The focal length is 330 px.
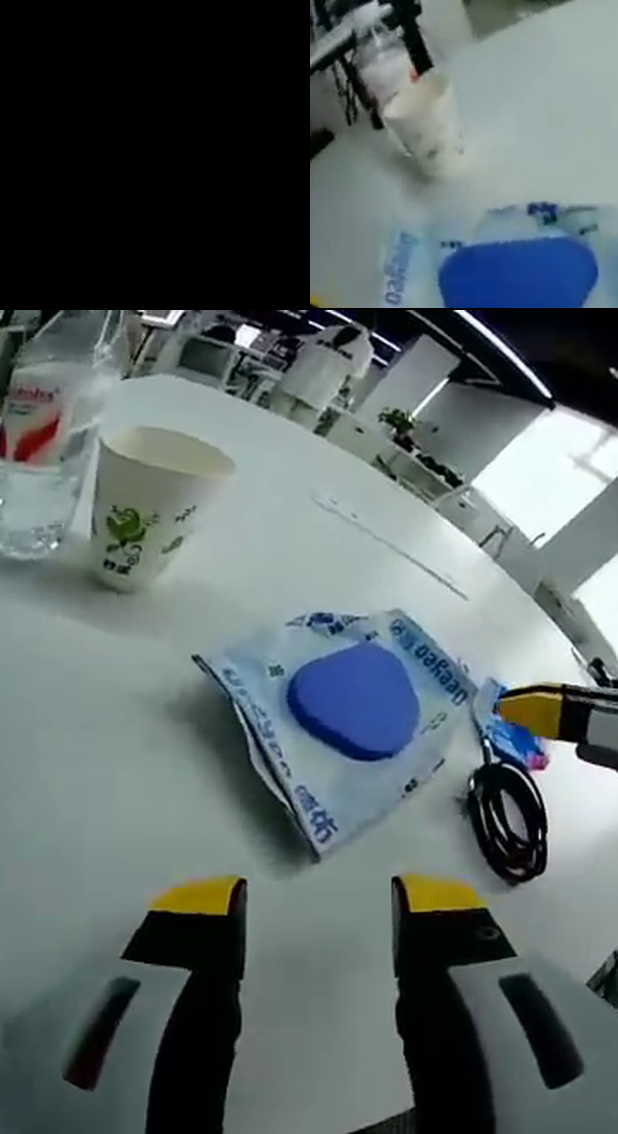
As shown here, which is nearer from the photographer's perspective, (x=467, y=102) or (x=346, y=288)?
(x=346, y=288)

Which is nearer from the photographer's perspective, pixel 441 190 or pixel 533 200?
pixel 533 200

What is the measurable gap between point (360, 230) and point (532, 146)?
0.20m

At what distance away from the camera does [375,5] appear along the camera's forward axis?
0.30m

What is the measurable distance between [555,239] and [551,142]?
0.396 ft

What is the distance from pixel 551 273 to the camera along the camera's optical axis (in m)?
0.18

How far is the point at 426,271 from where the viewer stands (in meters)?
0.23

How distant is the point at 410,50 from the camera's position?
702 mm

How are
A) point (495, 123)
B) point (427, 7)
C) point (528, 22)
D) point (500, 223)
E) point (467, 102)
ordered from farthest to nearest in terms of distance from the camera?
point (427, 7) → point (528, 22) → point (467, 102) → point (495, 123) → point (500, 223)

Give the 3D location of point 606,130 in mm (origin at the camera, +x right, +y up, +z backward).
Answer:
(131, 24, -282)

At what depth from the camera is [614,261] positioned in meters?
0.17

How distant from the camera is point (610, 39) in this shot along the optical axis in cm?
45.0

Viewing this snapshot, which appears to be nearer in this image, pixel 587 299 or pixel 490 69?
pixel 587 299

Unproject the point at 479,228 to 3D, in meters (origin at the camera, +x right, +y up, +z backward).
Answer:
(0.011, -0.056, -0.248)

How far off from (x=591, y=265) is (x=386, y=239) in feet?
0.63

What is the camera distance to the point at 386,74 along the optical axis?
0.32 metres

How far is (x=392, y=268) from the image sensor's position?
0.23 m

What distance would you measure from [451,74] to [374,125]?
0.15m

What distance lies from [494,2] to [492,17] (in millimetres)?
889

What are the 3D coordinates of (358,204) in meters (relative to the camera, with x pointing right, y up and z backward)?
(-0.126, -0.050, -0.362)

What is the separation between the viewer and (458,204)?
0.28 metres

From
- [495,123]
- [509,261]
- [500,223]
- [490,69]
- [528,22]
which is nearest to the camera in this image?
[509,261]

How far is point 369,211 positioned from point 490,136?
0.15 metres
